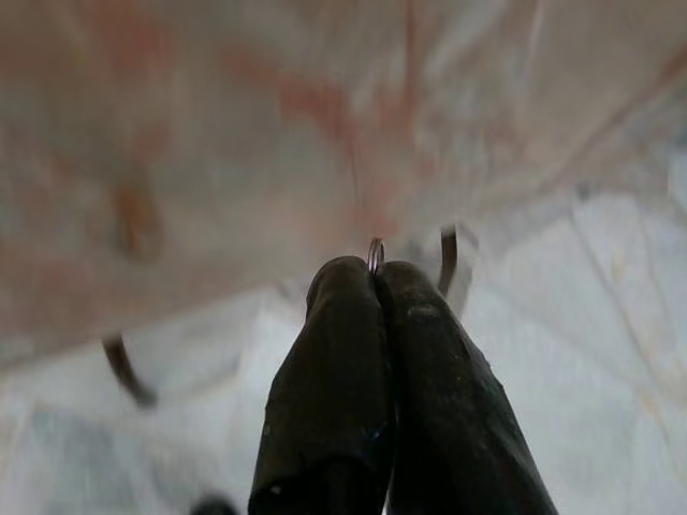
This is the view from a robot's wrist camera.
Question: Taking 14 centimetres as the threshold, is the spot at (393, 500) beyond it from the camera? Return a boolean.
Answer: false

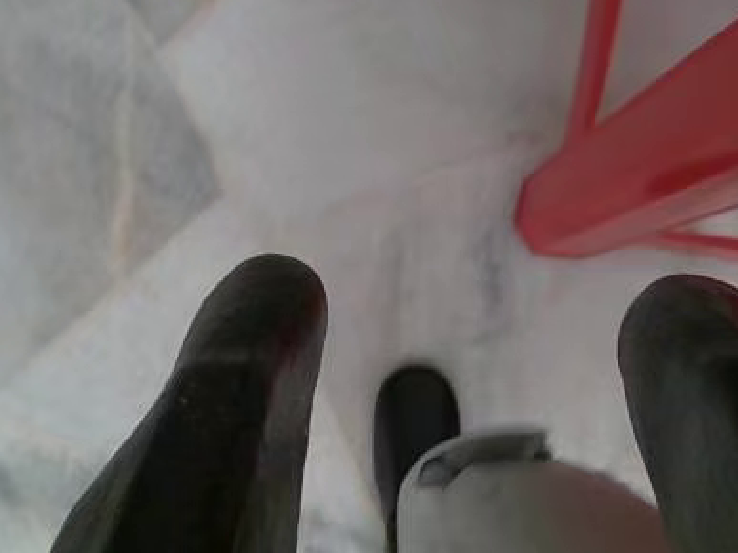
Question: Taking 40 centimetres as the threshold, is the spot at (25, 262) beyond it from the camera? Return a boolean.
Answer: true

